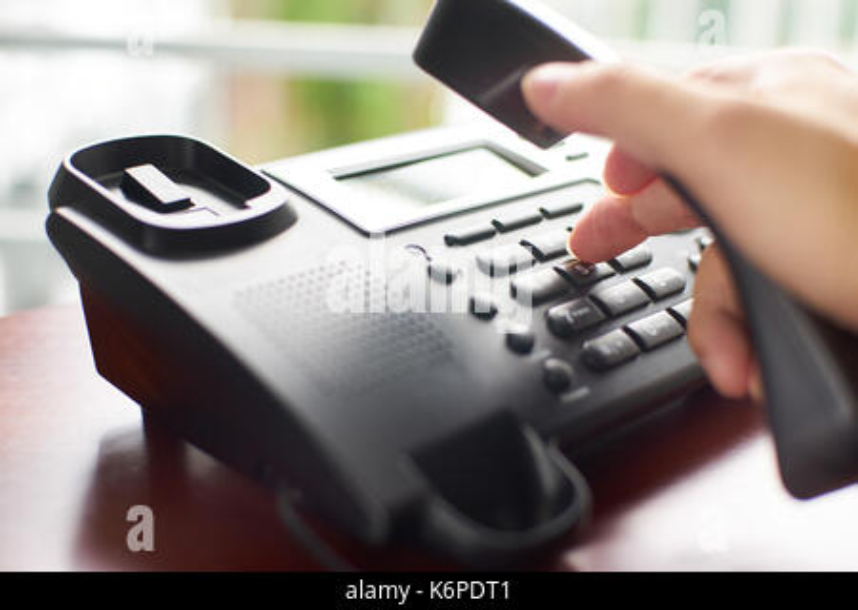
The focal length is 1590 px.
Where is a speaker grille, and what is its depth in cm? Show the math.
Pixel: (344, 328)
Edges: (235, 296), (447, 359)
Span in pixels = √((447 − 235)² + (359 − 296)²) = 221 px
True span ≈ 5.1 cm
Depth = focal length × true span / span in pixels = 1590 × 5.1 / 221 = 36.7 cm
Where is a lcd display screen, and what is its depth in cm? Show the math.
Pixel: (433, 182)
Edges: (351, 193), (536, 174)
Span in pixels = √((536 − 351)² + (193 − 174)²) = 186 px
True span ≈ 5.3 cm
Depth = focal length × true span / span in pixels = 1590 × 5.3 / 186 = 45.3 cm
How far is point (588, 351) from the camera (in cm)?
37.8
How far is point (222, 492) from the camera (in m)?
0.38
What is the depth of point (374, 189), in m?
0.44
